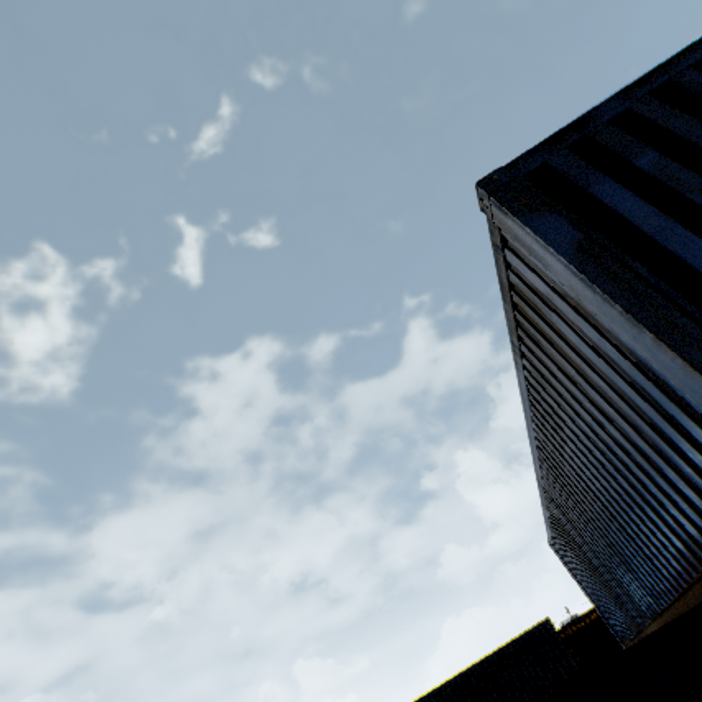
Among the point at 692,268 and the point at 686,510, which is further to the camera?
the point at 686,510

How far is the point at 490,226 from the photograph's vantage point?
14.5ft

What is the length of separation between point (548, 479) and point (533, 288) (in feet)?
17.6

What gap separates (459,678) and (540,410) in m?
23.8

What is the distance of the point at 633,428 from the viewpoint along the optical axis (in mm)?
4151

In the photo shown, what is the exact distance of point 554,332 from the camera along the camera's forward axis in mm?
4519

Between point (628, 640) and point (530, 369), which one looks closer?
point (530, 369)

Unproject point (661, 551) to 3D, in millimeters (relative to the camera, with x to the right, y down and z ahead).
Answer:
(3192, 2068, 5260)

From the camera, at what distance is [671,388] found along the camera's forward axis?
327 centimetres

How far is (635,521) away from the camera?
5585 mm

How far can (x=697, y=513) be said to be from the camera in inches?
155

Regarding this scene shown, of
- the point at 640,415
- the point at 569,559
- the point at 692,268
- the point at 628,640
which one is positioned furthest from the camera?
the point at 569,559

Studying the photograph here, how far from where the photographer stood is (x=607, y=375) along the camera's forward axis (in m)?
4.00

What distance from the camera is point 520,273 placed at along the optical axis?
453 cm

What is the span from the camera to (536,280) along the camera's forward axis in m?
4.22

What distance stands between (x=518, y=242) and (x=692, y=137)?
4.25 feet

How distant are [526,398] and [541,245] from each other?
3.49 metres

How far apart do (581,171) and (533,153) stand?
0.43m

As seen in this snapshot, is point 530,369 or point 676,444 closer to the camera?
point 676,444

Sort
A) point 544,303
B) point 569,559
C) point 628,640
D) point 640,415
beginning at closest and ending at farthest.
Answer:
1. point 640,415
2. point 544,303
3. point 628,640
4. point 569,559

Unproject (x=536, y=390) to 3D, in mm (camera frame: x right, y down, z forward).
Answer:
(2198, 477, 6178)

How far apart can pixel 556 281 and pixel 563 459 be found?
12.4 ft

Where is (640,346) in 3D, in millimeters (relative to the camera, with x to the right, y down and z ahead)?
(1751, -25, 3162)
